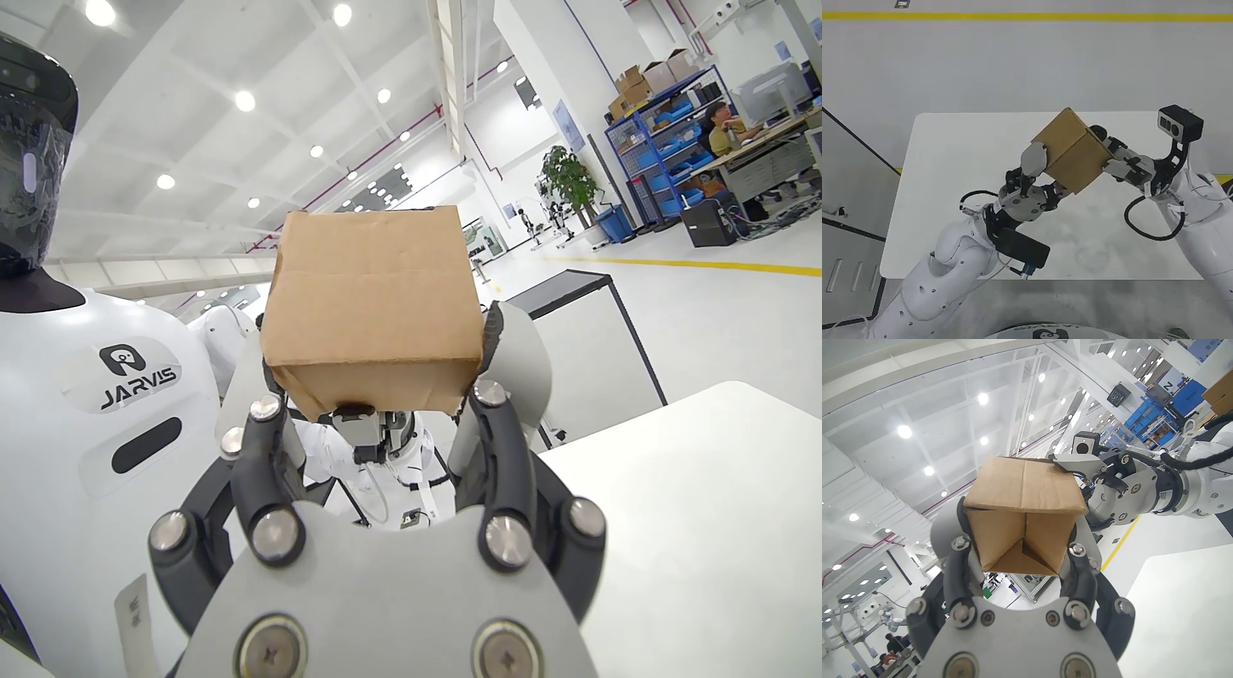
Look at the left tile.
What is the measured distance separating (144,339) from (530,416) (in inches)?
13.70

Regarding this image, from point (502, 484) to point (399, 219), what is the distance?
9.9cm

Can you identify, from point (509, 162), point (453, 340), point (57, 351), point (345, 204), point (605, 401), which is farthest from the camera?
point (345, 204)

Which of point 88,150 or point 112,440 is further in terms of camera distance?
point 88,150

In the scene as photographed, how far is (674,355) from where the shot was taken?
71.00 inches

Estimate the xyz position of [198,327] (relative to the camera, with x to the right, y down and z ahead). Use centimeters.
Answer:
(-29.0, -0.4, 45.4)

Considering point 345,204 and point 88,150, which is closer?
point 88,150

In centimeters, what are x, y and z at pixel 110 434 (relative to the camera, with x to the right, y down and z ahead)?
(-22.0, 8.0, 23.1)

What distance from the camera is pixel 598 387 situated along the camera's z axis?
3.076 feet

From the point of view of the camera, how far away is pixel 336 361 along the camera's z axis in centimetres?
9.8

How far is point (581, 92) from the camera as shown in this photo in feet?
12.57

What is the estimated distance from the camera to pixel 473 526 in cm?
6.0

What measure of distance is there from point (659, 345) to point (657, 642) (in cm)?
224.8

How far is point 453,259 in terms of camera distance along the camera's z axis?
0.375 ft

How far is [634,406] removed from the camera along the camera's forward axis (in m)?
0.92

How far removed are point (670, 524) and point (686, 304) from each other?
8.574 feet

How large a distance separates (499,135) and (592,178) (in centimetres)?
252.4

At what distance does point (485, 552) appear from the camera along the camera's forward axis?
55 millimetres

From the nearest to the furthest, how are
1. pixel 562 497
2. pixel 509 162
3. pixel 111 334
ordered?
pixel 562 497
pixel 111 334
pixel 509 162

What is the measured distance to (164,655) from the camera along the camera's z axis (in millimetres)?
247

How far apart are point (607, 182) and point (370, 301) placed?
18.003ft

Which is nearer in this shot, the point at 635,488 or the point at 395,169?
the point at 635,488

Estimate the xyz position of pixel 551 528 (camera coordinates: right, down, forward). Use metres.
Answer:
(0.036, 0.047, 0.070)
